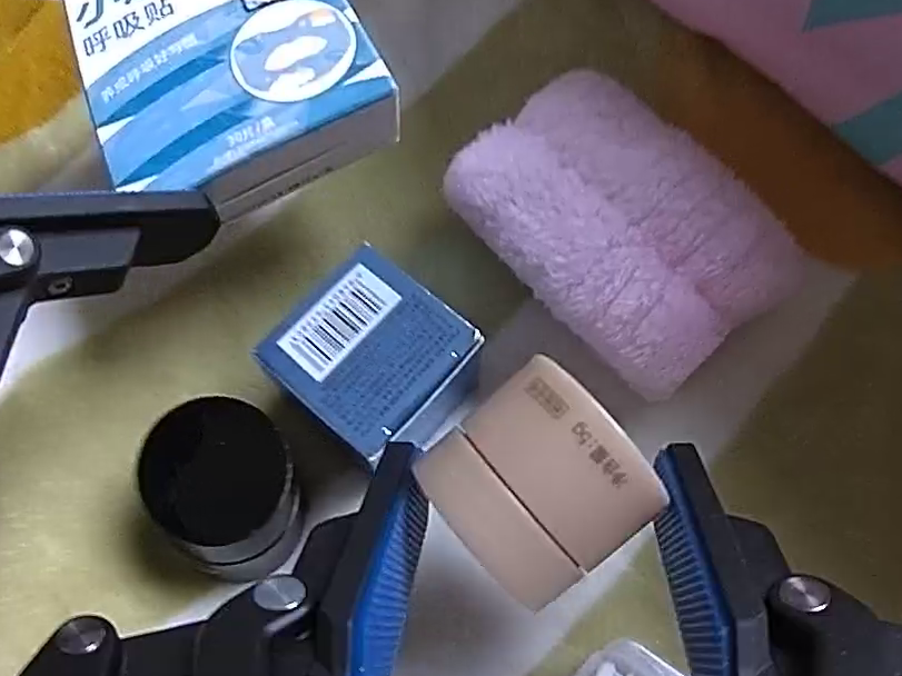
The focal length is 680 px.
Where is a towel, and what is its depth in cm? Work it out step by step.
Position in the image: (624, 225)
Edge pixels: (519, 111), (730, 334)
Apparent size = sqrt((730 - 519)**2 + (334 - 111)**2) = 307 px
Actual size ~ 7.0 cm
Depth = focal length * actual size / apparent size = 680 * 7.0 / 307 = 15.5 cm
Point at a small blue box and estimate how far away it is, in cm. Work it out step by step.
Position in the image: (373, 351)
Edge pixels: (317, 422), (433, 294)
Apparent size = sqrt((433 - 317)**2 + (422 - 294)**2) = 173 px
Actual size ~ 3.5 cm
Depth = focal length * actual size / apparent size = 680 * 3.5 / 173 = 13.8 cm
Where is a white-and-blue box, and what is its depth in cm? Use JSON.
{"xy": [235, 47], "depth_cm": 13.8}
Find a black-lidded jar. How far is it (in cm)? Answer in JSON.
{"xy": [217, 491], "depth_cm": 11.9}
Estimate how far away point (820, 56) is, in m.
0.145
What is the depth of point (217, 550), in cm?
11.5
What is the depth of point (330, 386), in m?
0.130
